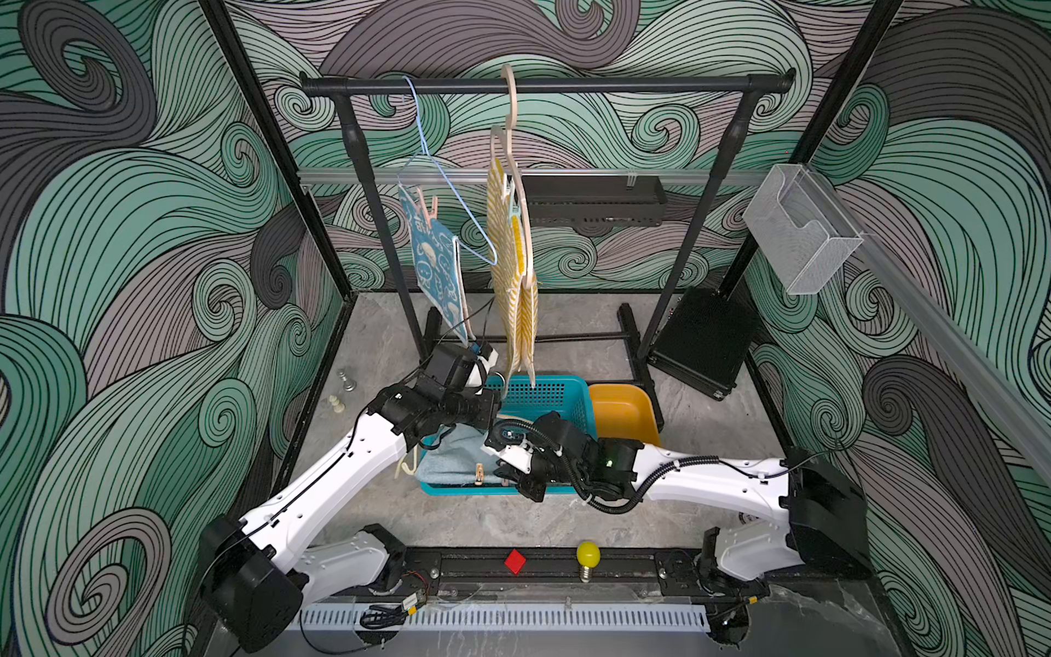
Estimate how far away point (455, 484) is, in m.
0.773
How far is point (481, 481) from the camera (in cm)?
75.2
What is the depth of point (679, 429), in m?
0.949
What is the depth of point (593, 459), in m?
0.595
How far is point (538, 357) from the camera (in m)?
1.080
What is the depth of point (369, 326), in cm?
115.4
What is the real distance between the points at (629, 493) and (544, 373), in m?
0.509
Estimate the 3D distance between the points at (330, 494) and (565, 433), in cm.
30.7
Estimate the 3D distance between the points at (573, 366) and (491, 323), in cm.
44.0
